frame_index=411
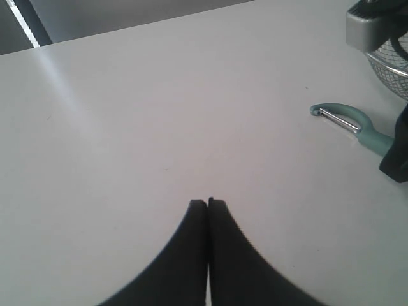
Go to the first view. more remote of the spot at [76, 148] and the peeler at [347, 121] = spot at [76, 148]
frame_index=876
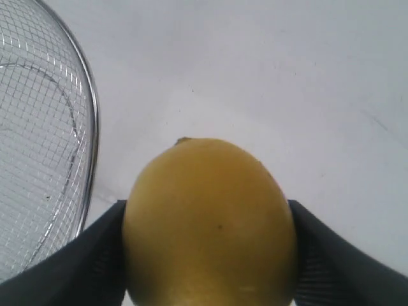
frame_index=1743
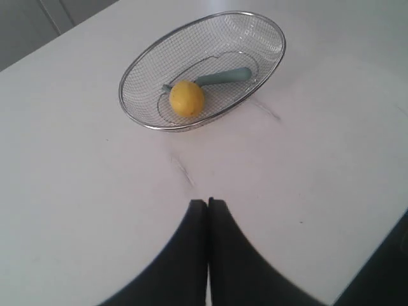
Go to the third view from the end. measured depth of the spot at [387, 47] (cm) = 40
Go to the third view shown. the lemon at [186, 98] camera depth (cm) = 50
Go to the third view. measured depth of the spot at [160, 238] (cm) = 43
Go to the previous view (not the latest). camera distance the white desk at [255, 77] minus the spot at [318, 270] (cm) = 16
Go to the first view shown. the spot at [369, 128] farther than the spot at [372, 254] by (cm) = 9
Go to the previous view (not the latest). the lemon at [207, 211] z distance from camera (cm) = 8
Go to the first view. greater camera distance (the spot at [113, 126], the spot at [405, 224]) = spot at [113, 126]
